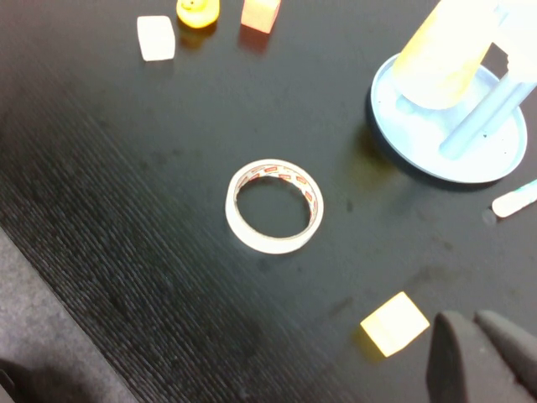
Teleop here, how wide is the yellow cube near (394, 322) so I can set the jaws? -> ~0.048 m
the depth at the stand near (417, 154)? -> ~0.565 m
